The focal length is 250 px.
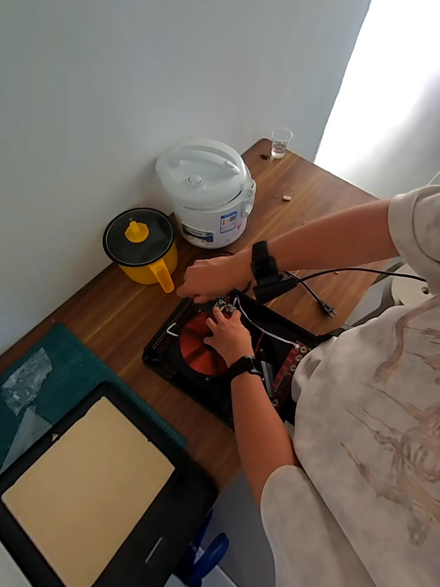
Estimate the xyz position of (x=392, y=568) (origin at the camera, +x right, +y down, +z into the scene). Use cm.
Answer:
(10.8, 17.2, 15.7)

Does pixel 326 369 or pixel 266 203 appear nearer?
pixel 326 369

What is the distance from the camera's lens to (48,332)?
0.67m

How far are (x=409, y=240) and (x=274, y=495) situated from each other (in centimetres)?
31.2

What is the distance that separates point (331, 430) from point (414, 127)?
63.96 inches

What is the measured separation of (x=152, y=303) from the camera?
69.7 cm

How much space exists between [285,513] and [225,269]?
0.988 feet

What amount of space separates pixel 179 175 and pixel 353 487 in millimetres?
623

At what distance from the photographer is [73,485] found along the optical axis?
19.37 inches

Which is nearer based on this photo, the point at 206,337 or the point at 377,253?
the point at 377,253

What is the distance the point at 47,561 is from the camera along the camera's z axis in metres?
0.43

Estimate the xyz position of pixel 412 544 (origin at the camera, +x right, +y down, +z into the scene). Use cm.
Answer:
(12.7, 16.5, 16.5)

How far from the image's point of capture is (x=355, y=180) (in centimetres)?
156.9

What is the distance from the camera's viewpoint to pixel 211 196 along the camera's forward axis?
0.58m

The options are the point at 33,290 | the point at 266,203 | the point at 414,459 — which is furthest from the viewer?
the point at 266,203

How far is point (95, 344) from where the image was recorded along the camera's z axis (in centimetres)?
64.8

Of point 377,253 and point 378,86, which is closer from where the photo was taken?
point 377,253

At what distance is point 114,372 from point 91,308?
19.5 centimetres

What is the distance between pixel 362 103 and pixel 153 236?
1.28 meters

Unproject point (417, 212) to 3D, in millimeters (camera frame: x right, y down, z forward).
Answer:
(219, -90, 278)

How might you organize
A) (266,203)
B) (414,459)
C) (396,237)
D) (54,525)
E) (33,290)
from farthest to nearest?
(266,203)
(33,290)
(54,525)
(396,237)
(414,459)

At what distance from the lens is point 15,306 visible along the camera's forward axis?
0.63m

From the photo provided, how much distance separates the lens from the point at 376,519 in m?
0.19
